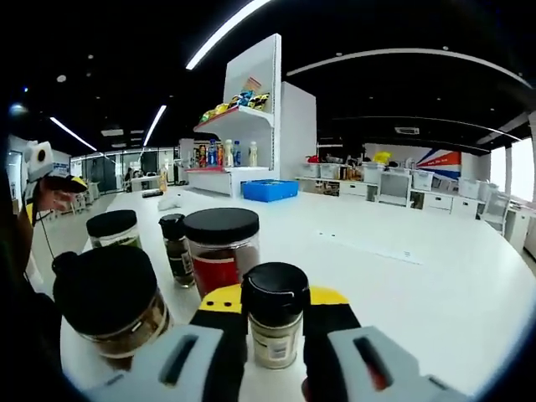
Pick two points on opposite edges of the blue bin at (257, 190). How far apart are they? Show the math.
Real size ≈ 31.0 cm
Opposite edges: (243, 190), (297, 190)
Size in the image = 297 - 243 = 54 px
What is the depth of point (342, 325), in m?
0.06
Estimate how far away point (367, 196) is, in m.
2.11
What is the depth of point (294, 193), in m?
1.02
